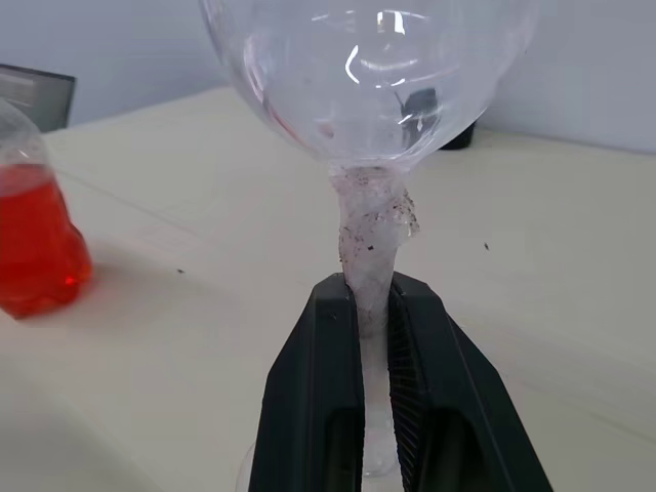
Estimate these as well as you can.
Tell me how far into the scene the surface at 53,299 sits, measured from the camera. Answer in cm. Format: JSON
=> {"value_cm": 25.3}
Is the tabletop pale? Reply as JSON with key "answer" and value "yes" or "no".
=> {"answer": "yes"}
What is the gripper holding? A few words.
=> wrapped stem of a clear goblet
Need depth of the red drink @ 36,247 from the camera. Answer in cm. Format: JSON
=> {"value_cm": 23.0}
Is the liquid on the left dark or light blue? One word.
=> Red
